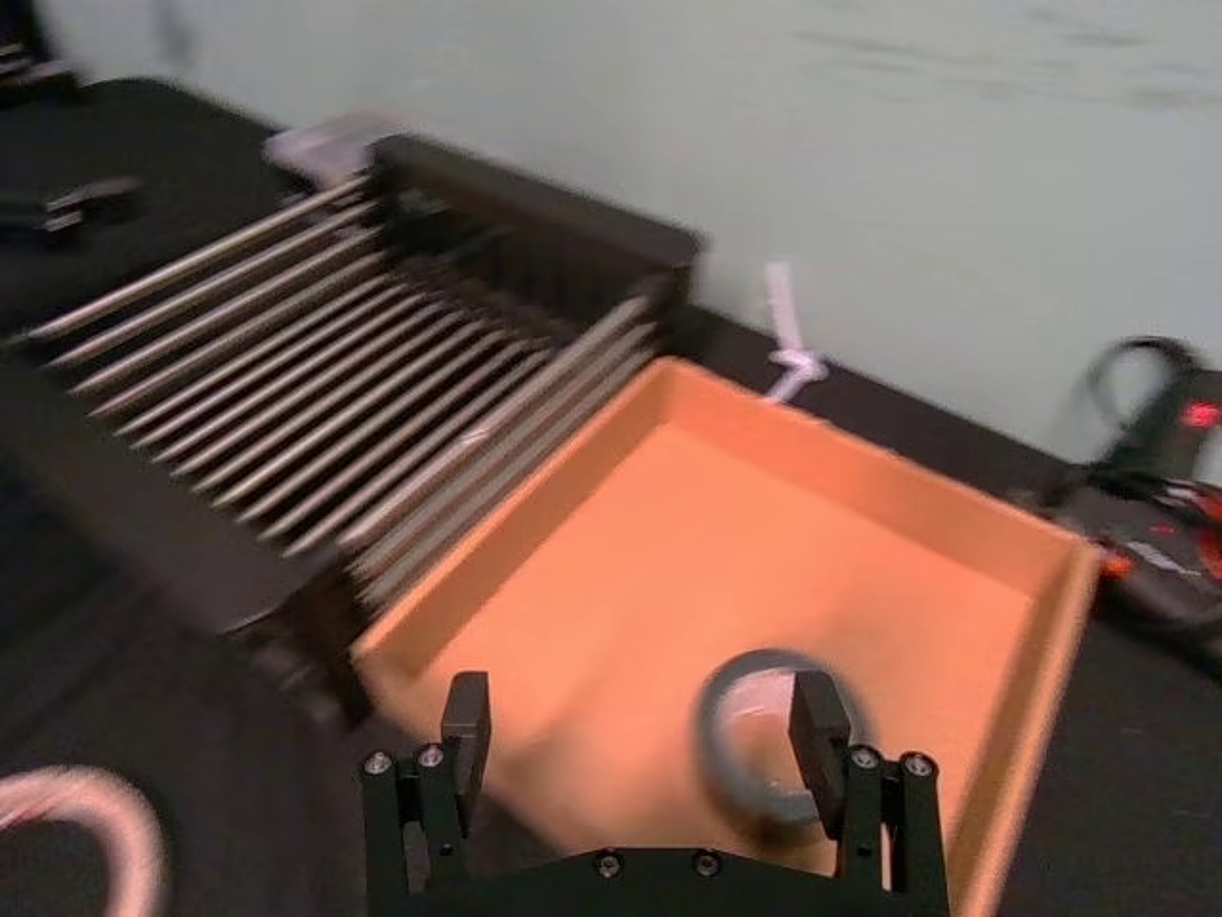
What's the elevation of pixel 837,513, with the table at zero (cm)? 0.0 centimeters.
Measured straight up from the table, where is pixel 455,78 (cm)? 8.8 centimeters.
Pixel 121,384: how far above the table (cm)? 3.5 centimeters.
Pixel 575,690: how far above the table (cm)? 0.0 centimeters.
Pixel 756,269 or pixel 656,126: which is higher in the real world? Pixel 656,126.
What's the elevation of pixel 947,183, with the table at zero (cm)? 11.2 centimeters.
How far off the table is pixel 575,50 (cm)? 12.6 centimeters.
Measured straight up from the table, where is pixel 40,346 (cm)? 7.1 centimeters.
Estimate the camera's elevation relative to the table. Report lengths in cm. 26.3 centimeters.
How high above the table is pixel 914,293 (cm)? 5.3 centimeters.
